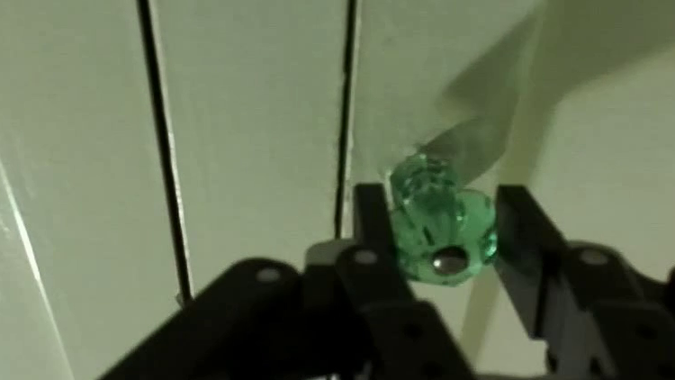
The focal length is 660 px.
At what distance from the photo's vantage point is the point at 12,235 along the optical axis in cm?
19.7

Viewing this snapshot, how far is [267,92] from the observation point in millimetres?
166

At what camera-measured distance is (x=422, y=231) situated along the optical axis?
0.541 ft

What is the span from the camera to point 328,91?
6.54 inches

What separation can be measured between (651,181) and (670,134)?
0.02 m

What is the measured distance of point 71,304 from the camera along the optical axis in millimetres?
219

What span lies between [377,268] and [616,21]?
0.09 meters

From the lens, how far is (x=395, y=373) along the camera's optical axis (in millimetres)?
89

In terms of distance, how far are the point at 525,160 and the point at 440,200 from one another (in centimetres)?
3.7

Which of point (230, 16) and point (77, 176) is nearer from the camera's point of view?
point (230, 16)

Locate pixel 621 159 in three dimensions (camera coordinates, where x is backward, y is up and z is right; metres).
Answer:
(-0.191, 0.009, 0.081)

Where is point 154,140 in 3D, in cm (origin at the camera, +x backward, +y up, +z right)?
(-17.4, 1.3, -4.9)

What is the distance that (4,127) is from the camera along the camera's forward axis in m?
0.17

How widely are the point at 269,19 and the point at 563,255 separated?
82 mm

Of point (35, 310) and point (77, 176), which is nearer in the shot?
point (77, 176)

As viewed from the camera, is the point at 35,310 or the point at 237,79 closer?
the point at 237,79

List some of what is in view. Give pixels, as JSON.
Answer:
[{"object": "green glass knob", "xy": [452, 236]}]

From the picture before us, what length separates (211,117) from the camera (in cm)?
17.0
